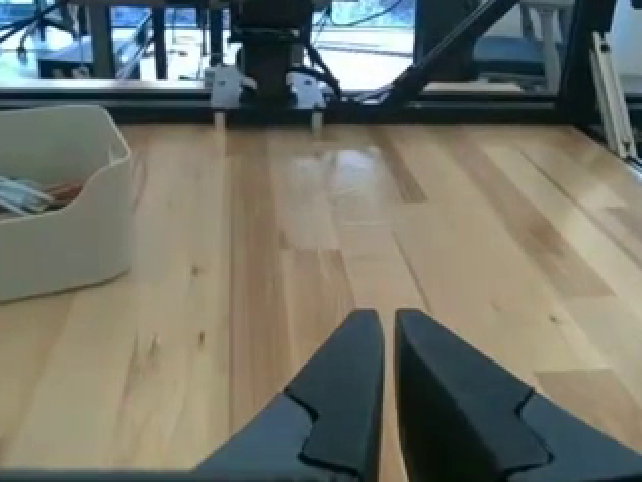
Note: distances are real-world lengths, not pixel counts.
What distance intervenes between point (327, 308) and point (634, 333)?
0.623 ft

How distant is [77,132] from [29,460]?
27.2 cm

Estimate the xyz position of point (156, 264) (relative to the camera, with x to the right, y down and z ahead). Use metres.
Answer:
(-0.112, 0.016, 0.453)

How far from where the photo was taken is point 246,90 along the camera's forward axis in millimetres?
730

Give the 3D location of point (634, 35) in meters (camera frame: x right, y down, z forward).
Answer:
(1.909, -1.250, 3.910)

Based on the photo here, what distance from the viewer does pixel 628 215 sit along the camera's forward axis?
0.55 meters

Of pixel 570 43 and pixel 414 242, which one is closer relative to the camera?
pixel 414 242

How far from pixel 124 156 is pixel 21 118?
114 millimetres

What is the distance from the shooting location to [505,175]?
2.040ft

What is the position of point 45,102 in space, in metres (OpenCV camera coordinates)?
(-0.308, -0.156, 0.734)

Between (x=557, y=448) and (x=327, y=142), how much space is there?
2.093 feet

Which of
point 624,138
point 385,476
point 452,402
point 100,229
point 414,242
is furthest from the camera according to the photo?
point 624,138

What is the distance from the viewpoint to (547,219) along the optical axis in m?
0.54

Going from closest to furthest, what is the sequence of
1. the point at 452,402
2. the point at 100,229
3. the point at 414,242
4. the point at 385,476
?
1. the point at 452,402
2. the point at 385,476
3. the point at 100,229
4. the point at 414,242

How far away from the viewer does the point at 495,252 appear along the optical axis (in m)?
0.49

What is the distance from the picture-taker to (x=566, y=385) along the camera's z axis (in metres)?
0.35

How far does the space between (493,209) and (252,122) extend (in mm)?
309

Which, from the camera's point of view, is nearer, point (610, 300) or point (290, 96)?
point (610, 300)

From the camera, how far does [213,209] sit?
536 mm

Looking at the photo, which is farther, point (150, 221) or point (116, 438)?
point (150, 221)

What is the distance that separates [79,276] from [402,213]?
0.26m

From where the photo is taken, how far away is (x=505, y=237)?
0.51m

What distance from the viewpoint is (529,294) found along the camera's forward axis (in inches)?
17.16
